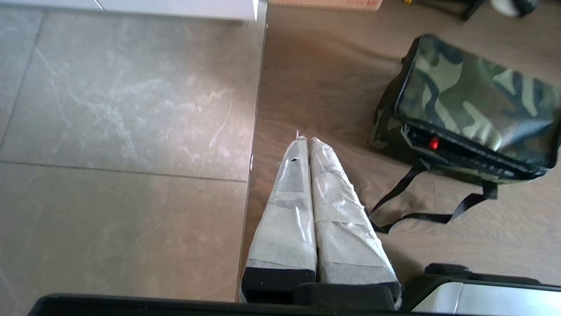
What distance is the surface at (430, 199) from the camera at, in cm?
65.5 cm.
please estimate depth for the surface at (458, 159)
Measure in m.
0.533 m.
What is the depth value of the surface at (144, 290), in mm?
593 mm.
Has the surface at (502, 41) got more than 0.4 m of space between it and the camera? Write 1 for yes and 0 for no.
1
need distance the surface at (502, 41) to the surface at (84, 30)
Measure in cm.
111.7 cm.
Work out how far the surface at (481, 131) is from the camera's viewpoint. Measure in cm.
51.6 cm.
